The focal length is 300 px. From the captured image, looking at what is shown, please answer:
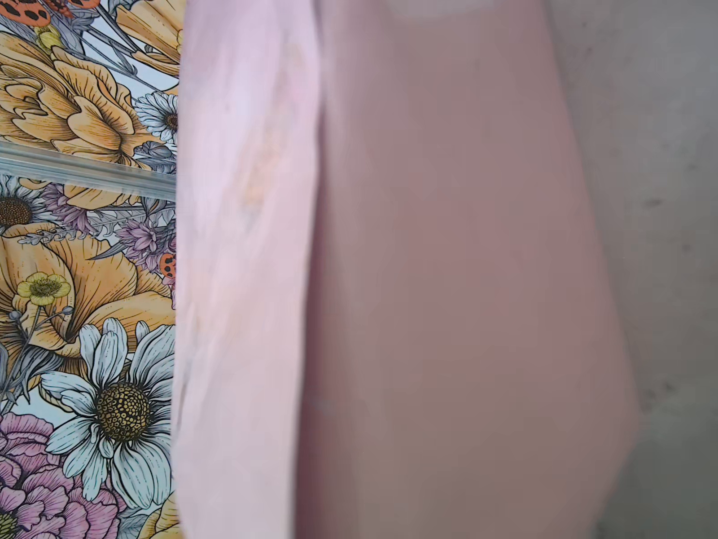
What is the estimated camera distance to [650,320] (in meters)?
0.064

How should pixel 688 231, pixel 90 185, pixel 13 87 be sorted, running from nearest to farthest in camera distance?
pixel 688 231
pixel 13 87
pixel 90 185

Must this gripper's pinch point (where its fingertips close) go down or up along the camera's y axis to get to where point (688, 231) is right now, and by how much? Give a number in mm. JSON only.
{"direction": "up", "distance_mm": 63}

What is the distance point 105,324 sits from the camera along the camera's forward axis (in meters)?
0.612

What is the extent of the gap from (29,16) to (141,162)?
0.949 ft

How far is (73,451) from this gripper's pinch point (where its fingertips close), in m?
0.712

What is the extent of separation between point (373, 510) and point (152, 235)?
0.797 m

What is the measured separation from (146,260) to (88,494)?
41.4 cm

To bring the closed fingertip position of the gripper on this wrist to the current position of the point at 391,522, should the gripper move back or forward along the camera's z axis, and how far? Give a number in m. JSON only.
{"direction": "back", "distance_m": 0.028}

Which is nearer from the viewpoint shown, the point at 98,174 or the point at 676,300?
the point at 676,300

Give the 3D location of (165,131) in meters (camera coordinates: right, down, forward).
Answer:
(-0.368, -0.245, 0.606)

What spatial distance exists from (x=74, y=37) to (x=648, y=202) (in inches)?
25.17

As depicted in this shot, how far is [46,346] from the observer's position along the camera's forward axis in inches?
21.96

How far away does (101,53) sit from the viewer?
1.507 feet

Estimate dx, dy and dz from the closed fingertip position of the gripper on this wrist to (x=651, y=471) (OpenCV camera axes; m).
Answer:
(0.062, -0.013, -0.029)

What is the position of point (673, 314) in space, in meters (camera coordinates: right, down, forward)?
(0.068, 0.009, 0.061)

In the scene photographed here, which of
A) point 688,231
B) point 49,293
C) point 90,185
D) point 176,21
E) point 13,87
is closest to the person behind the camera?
point 688,231

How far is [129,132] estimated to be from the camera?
60.0 centimetres

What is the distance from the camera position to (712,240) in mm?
57

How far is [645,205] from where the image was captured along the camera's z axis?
0.066 m

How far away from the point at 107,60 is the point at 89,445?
23.45 inches

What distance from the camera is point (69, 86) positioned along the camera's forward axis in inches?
19.74

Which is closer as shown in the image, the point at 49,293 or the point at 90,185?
the point at 49,293

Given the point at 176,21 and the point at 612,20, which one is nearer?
the point at 612,20

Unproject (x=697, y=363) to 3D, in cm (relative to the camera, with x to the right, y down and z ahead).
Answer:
(6.9, 1.8, 5.8)

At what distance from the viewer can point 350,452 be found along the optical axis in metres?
0.069

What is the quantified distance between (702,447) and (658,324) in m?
0.023
